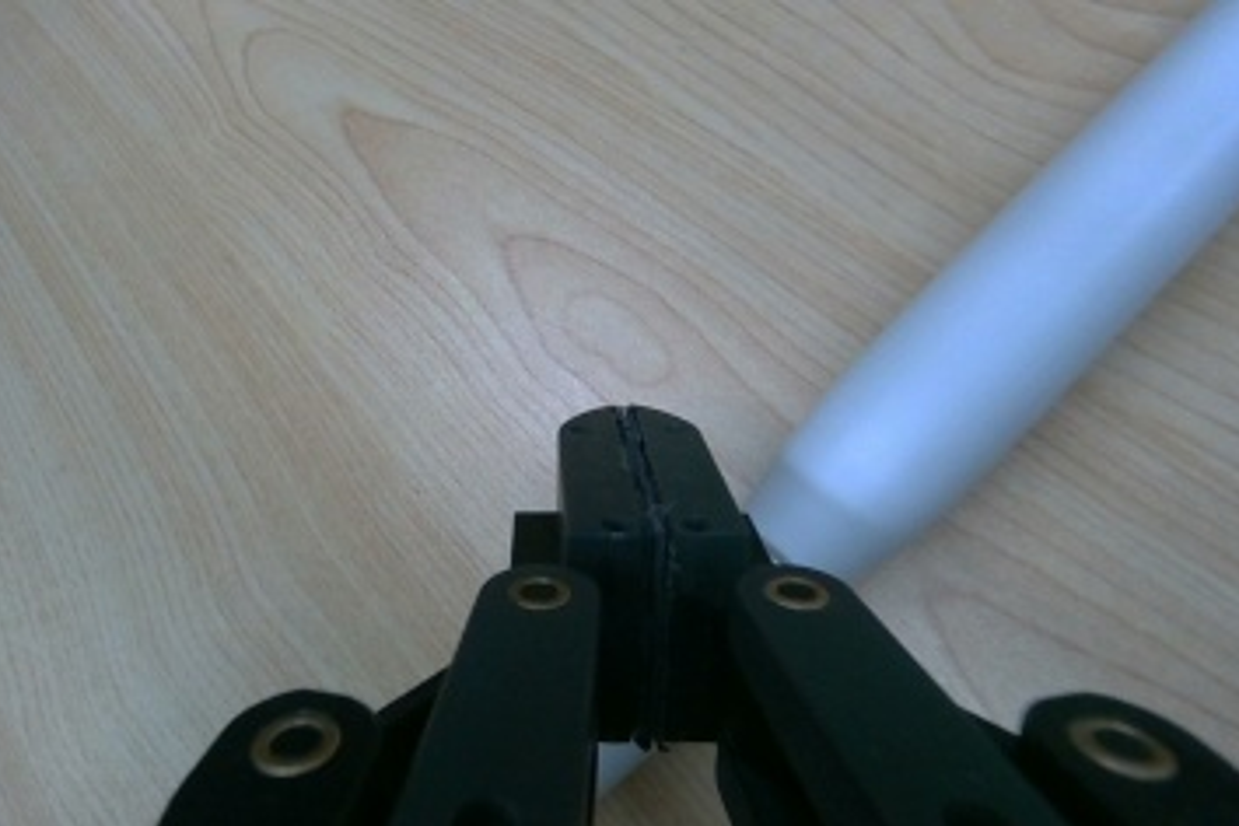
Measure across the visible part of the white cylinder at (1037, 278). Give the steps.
Actual size ≈ 2.5 cm
Edges: (986, 229), (1105, 343)
Size in pixels = √((1105 - 986)² + (343 - 229)²) = 165 px
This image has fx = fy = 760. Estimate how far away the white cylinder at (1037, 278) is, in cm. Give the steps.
Depth = focal length · actual size / size in pixels = 760 · 2.5 / 165 = 11.5 cm
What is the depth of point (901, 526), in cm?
11.2
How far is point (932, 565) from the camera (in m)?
0.11
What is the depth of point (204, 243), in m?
0.17
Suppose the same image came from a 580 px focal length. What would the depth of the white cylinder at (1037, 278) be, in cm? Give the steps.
Depth = focal length · actual size / size in pixels = 580 · 2.5 / 165 = 8.8 cm
